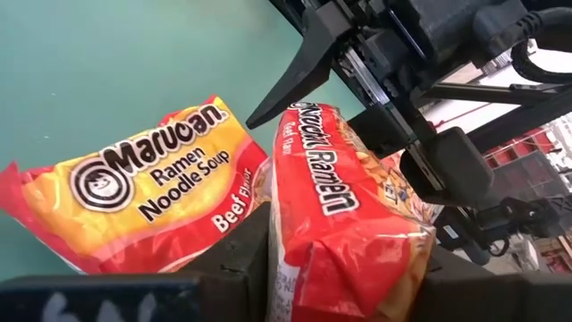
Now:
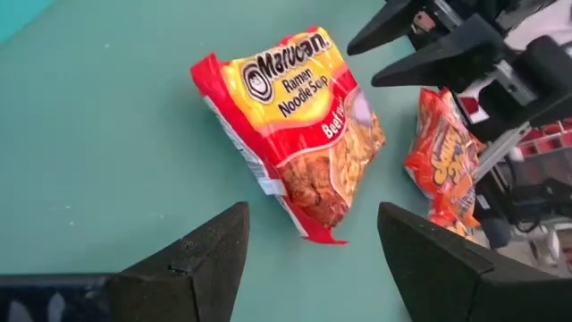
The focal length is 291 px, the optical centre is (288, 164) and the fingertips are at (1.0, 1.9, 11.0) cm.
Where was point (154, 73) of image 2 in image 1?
out of view
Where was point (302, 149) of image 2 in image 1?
[174, 261]
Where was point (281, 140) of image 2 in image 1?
[136, 257]
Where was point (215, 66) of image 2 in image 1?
[16, 181]
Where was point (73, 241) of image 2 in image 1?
out of view
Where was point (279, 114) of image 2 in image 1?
[140, 218]
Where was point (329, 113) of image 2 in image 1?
[226, 197]
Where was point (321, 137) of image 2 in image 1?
[208, 234]
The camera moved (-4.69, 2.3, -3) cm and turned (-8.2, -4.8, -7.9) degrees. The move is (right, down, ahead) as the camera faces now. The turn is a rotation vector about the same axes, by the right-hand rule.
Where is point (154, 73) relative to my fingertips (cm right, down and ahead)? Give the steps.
Match in image 1: out of view, so can't triangulate
Estimated depth ≈ 13.7 cm
Right of the camera = (x − centre x) × depth ÷ focal length = (154 − 288) × 13.7 ÷ 291 = -6.3 cm
Down from the camera = (y − centre y) × depth ÷ focal length = (73 − 164) × 13.7 ÷ 291 = -4.3 cm
Offset = (right, down, depth) − fingertips = (-6.3, -4.3, 13.7) − (1.0, 1.9, 11.0) = (-7.3, -6.2, 2.7) cm
Between the fingers? no
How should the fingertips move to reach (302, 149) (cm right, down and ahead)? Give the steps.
Match in image 1: (174, 261)
Lens distortion: small
With the camera's turn undone = (174, 261) rotated by (8.2, 4.8, 7.9) degrees = (196, 201)
Shift in x = 196 − 302 = -106 px
Pixels from centre = 196 − 288 = -92 px
Depth = (focal length × move right − pixels from centre × move ahead) ÷ shift = (291 × (-4.69) − (-92) × (-3)) ÷ (-106) = (-1364.79 − 276) ÷ (-106) = -1640.79 ÷ (-106) = 15.5 cm
Right of the camera = (x − centre x) × depth ÷ focal length = (302 − 288) × 15.5 ÷ 291 = 0.7 cm
Down from the camera = (y − centre y) × depth ÷ focal length = (149 − 164) × 15.5 ÷ 291 = -0.8 cm
Offset = (right, down, depth) − fingertips = (0.7, -0.8, 15.5) − (1.0, 1.9, 11.0) = (-0.3, -2.7, 4.5) cm
Between the fingers? no
